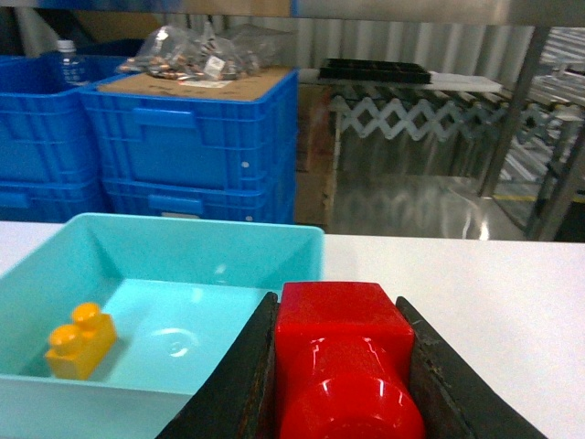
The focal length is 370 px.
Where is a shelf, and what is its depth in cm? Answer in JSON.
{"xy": [515, 110], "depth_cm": 117.8}
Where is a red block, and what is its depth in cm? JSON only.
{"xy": [344, 357], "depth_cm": 7.6}
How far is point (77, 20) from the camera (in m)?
1.303
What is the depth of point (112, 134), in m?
0.638
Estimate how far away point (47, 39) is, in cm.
135.6
